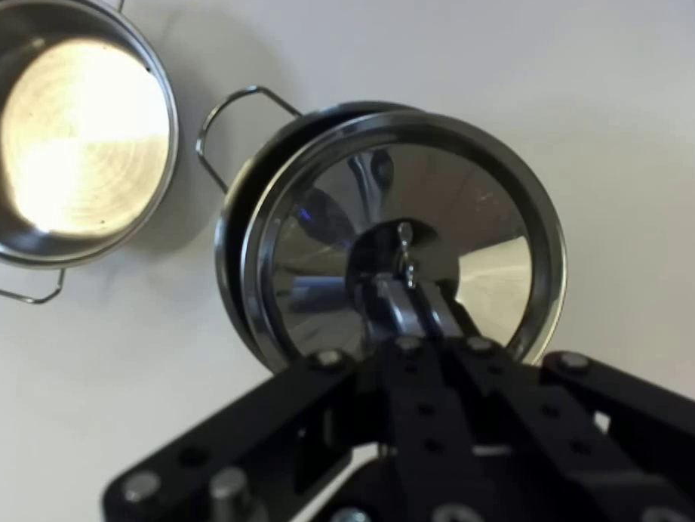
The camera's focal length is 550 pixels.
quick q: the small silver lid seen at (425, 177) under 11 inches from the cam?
Yes.
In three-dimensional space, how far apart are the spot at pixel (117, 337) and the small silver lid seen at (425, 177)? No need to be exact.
About 6 inches.
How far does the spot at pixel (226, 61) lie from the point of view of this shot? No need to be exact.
About 9 inches.
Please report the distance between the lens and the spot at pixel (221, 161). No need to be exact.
About 9 inches.
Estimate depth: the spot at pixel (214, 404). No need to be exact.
About 10 inches.
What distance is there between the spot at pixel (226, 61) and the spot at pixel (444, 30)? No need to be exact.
About 4 inches.
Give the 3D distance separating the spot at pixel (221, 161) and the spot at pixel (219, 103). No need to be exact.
About 1 inch.
